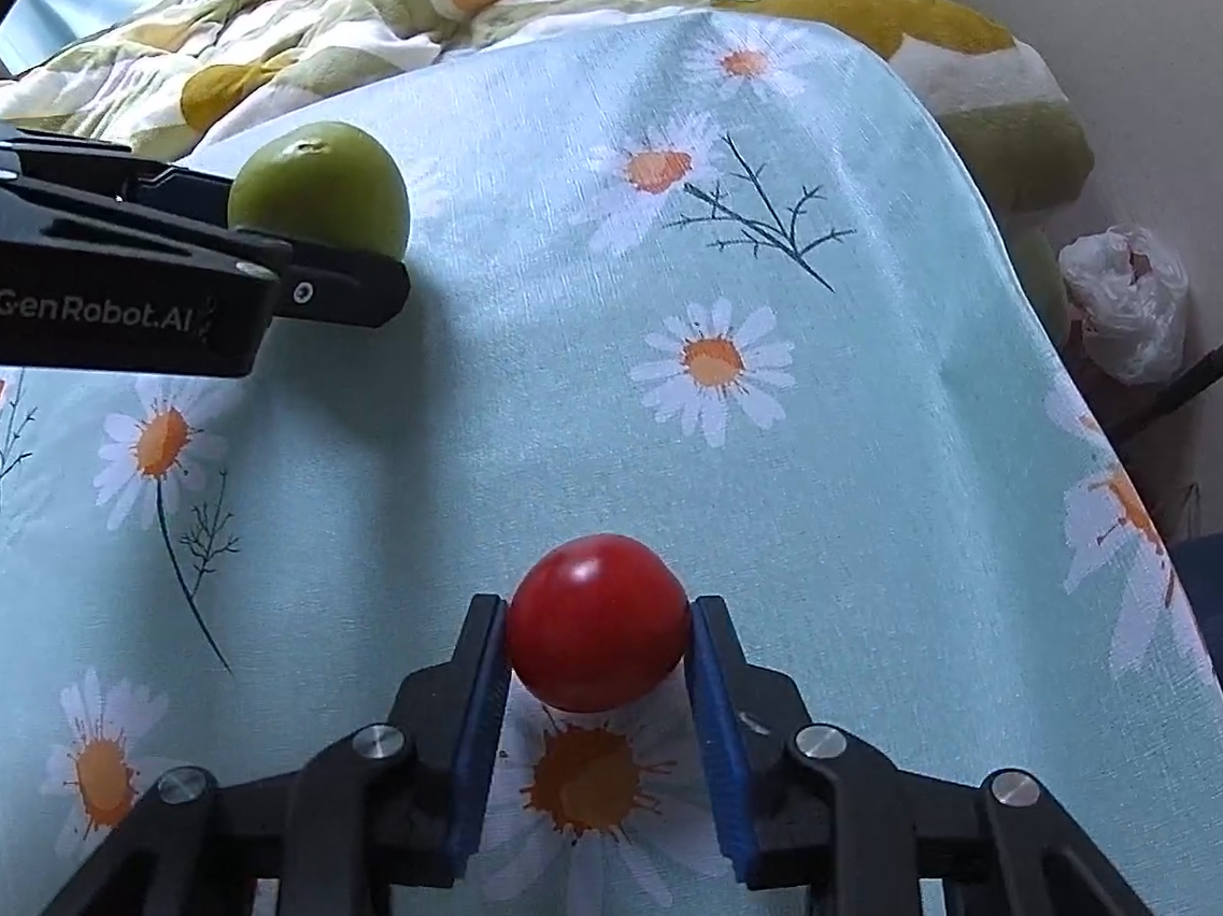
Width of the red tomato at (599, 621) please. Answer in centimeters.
3.3 centimeters.
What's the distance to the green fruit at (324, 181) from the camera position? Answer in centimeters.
14.3 centimeters.
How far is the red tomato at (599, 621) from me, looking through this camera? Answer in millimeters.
107 millimeters.
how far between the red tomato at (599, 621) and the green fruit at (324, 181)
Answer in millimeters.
122 millimeters.
